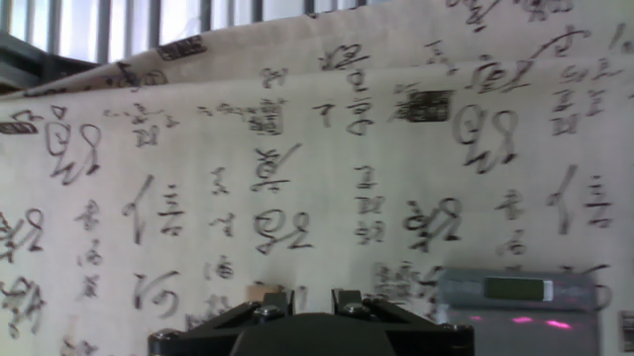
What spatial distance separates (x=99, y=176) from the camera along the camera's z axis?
1.088ft

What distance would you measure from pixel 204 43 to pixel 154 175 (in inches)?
4.08

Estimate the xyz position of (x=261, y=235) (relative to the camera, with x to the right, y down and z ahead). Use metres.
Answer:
(-0.043, 0.045, 0.325)

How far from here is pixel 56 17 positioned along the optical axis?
343 millimetres

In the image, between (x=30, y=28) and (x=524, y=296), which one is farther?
(x=30, y=28)

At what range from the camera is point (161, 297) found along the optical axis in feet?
1.065

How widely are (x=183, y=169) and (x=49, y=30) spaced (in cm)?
15.0

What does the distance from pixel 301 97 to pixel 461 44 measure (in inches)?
4.96

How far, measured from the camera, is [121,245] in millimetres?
328

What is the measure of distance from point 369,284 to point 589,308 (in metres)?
0.150

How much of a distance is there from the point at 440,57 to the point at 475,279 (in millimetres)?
162

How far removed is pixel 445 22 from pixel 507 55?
0.172 feet

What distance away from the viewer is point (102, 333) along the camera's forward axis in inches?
12.74

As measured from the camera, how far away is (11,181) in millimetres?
333

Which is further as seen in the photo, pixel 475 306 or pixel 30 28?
pixel 30 28

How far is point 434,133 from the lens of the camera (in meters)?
0.327

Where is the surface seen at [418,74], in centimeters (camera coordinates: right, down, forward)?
(6.8, -6.8, 30.7)

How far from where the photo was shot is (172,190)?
0.330 meters

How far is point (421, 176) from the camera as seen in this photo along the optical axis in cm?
32.5

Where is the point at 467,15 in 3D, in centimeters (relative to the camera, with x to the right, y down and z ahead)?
(11.0, -11.9, 33.7)
